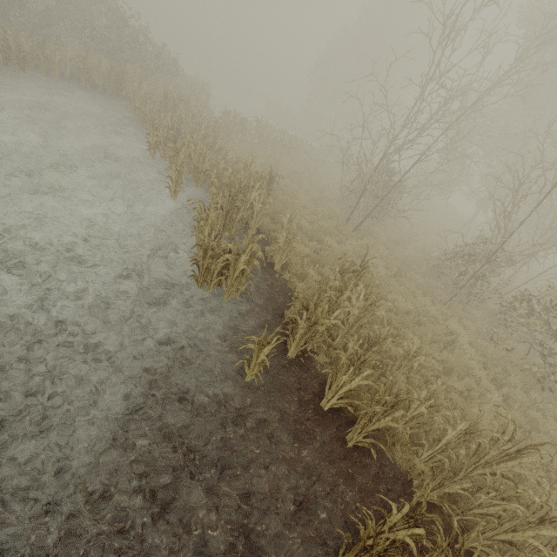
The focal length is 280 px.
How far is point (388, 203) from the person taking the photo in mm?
15773

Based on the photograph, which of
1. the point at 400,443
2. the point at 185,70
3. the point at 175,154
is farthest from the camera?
the point at 185,70

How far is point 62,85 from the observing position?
53.3ft

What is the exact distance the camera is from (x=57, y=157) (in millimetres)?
9633

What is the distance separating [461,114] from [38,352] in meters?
14.6

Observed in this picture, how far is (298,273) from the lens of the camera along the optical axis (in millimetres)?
8938

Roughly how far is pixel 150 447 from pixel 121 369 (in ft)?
4.65

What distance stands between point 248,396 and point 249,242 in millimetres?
3149

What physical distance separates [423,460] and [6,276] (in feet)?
28.2

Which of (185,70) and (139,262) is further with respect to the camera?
(185,70)

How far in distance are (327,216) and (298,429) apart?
1011cm

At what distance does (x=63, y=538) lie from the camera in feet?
10.0

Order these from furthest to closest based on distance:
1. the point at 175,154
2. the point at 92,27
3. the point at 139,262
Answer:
the point at 92,27
the point at 175,154
the point at 139,262

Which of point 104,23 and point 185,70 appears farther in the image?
point 185,70

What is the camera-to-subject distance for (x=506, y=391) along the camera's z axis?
759cm

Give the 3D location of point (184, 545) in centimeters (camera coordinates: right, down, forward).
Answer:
(-113, 318, 332)

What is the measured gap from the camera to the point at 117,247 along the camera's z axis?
7113mm

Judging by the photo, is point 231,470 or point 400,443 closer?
point 231,470

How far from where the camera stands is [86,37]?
20391 mm

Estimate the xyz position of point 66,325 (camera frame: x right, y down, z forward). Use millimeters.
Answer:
(-3814, 838, 5012)

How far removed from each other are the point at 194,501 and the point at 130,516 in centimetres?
74

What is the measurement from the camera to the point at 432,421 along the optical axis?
5926 mm

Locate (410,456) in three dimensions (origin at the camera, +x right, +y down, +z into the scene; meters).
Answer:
(2.42, 3.26, 5.11)
